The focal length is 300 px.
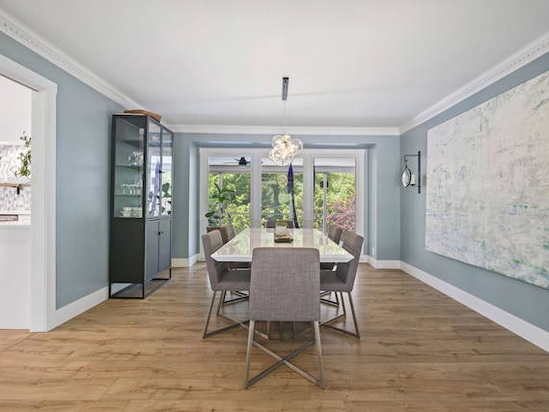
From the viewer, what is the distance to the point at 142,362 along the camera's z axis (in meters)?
2.13

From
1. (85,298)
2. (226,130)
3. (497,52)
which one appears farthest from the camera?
(226,130)

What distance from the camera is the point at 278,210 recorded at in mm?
5594

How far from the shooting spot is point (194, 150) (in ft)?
17.8

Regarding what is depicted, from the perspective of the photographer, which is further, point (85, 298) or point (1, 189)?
point (1, 189)

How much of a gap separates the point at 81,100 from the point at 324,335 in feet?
10.6

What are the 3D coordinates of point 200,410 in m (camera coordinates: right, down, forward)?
(-0.40, 1.11, 1.64)

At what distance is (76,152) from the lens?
298 centimetres

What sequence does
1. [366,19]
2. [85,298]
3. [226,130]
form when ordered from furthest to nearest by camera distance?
1. [226,130]
2. [85,298]
3. [366,19]

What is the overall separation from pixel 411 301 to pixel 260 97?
3006 mm

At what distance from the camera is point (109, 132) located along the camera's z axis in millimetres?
3566

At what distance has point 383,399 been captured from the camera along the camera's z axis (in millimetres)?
1703

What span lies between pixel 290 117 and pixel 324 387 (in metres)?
3.60

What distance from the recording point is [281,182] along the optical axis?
18.5ft

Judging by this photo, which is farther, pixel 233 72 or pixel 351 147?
pixel 351 147

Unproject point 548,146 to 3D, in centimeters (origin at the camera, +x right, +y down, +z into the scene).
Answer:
(209, -46, 219)

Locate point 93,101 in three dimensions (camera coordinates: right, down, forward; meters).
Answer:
(-1.92, -1.11, 3.24)

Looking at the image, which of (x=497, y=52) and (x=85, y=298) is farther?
(x=85, y=298)

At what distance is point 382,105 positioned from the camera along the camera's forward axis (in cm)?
389

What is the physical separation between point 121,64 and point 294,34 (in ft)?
5.65

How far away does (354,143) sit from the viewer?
16.8ft

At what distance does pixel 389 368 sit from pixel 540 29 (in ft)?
8.87

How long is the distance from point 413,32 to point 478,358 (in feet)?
8.09
